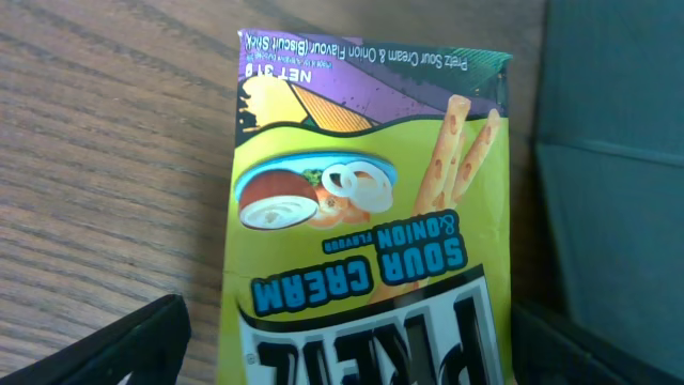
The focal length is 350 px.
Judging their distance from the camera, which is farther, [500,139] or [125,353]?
[500,139]

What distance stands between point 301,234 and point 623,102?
0.133 m

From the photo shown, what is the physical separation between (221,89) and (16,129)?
0.070 meters

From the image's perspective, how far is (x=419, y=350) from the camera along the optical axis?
0.084 m

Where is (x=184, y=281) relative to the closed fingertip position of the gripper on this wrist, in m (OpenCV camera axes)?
(-0.052, -0.004, 0.019)

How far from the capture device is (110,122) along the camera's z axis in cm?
11.9

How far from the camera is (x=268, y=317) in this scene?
8.2cm

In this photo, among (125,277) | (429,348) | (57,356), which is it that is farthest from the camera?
(125,277)

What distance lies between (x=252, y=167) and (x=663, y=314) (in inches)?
5.84

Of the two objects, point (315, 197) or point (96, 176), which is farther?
point (96, 176)

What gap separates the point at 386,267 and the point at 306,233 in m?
0.021

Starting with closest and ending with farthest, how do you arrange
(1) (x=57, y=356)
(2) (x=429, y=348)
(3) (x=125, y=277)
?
(1) (x=57, y=356) < (2) (x=429, y=348) < (3) (x=125, y=277)

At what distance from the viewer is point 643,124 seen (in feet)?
0.425

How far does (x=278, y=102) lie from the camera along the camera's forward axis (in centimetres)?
8.8

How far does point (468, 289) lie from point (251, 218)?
0.185 feet

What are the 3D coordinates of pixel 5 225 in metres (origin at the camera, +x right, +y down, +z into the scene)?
(-0.112, 0.010, 0.113)

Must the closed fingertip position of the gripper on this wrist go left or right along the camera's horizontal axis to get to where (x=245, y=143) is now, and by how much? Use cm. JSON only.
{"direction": "left", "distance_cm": 2.4}

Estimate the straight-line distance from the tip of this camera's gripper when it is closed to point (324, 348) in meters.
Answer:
0.014

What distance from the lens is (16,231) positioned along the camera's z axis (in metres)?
0.113

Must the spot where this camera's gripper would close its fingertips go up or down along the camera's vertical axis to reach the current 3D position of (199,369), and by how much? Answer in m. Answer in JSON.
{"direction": "down", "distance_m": 0.023}

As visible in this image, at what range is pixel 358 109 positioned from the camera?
90 mm

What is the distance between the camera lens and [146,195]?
0.117 metres

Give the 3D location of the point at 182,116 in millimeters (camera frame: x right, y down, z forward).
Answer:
(-57, -27, 120)

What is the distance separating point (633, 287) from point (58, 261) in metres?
0.197

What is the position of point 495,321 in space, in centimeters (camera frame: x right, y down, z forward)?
(3.8, 3.2, 8.7)

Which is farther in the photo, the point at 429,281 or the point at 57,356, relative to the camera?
the point at 429,281

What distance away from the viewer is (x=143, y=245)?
0.115 m
